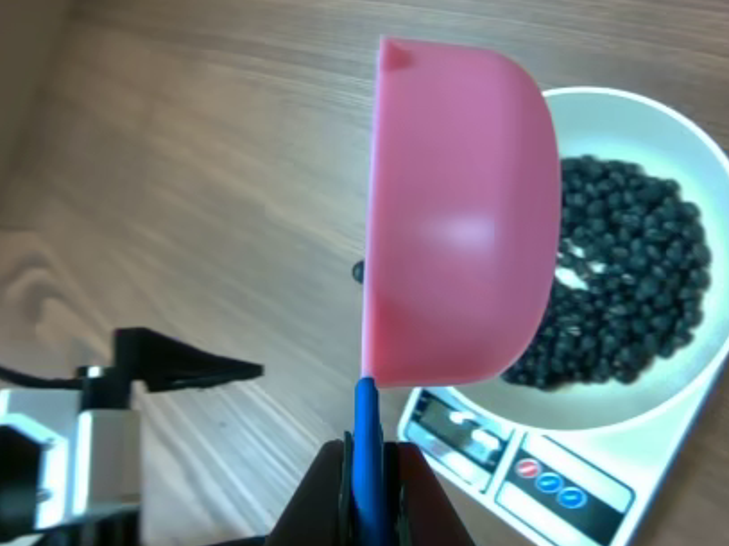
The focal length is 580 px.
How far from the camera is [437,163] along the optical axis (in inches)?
4.14

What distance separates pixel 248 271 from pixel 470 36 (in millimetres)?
274

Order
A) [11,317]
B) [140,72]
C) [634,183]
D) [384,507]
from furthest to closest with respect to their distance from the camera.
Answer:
[11,317]
[140,72]
[634,183]
[384,507]

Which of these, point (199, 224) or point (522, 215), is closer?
point (522, 215)

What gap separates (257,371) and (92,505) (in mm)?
138

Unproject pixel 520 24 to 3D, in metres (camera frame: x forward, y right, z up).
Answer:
(0.414, 0.113, 0.181)

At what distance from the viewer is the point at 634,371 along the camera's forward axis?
0.981ft

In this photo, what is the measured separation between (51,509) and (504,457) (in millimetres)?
246

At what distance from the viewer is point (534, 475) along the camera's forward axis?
347 mm

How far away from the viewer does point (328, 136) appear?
0.498 m

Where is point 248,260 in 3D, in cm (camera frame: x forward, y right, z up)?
(53.1, -10.5, 1.2)

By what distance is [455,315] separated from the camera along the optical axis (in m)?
0.108

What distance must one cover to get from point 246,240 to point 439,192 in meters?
0.448

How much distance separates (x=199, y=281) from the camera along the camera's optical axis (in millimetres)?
562

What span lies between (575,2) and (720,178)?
0.678 ft

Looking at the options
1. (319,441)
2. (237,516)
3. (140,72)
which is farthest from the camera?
(140,72)

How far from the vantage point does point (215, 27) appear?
0.605 metres

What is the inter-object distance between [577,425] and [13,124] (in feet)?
2.697

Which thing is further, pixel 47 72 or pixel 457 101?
pixel 47 72

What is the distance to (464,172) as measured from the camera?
0.106m

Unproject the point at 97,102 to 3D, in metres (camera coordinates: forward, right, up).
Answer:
(0.709, -0.327, 0.209)

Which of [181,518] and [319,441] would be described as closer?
[319,441]

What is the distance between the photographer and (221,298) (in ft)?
1.782
